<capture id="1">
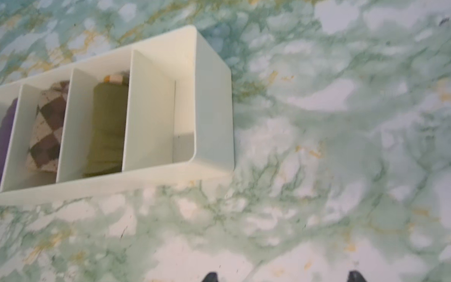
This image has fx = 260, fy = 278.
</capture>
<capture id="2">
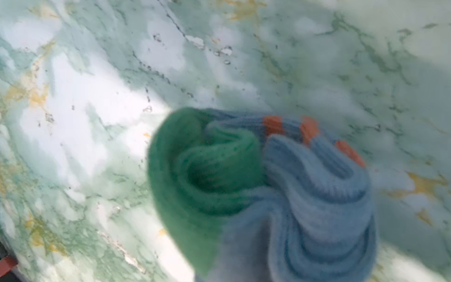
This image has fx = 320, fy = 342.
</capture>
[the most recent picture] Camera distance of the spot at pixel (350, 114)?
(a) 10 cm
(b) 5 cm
(a)
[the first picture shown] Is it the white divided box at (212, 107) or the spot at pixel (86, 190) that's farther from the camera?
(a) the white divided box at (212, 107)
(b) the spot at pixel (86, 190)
(b)
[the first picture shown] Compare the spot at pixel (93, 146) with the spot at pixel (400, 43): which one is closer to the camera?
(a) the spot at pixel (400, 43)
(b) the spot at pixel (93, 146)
(a)
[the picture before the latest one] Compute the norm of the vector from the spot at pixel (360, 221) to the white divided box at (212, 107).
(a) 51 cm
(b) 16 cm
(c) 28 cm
(b)
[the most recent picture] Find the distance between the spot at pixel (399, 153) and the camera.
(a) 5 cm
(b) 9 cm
(b)
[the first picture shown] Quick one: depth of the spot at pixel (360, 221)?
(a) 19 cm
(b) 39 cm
(a)
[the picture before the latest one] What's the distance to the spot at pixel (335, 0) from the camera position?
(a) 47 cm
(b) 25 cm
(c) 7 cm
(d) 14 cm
(b)
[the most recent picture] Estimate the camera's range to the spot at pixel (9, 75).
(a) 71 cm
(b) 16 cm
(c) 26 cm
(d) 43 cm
(c)
